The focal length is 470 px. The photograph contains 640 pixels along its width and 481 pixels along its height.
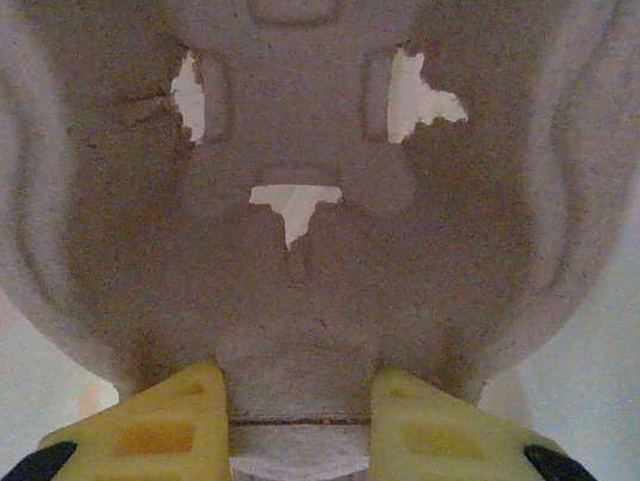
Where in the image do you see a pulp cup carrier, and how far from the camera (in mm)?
(296,175), 112 mm

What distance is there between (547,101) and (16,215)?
0.278ft

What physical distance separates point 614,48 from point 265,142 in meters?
0.07

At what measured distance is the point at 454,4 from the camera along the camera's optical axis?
0.09 meters

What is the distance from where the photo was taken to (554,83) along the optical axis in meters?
0.07

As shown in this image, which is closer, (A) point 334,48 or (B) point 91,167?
(B) point 91,167

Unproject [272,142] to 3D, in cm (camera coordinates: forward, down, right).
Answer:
(10.8, -2.3, -1.1)

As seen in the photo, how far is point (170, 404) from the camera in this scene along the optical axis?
75 millimetres

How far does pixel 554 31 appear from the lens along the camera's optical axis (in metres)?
0.07

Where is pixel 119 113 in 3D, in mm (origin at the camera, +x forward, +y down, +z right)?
(84, -23, -37)

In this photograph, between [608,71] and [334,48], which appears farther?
[334,48]

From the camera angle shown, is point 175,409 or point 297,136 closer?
point 175,409

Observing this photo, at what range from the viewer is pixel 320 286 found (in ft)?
0.31

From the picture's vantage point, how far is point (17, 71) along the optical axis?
2.58 inches

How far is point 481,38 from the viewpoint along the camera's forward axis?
8.3cm

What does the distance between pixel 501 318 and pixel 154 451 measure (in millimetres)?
62

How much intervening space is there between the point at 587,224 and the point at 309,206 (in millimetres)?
59

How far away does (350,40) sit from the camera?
4.02 inches
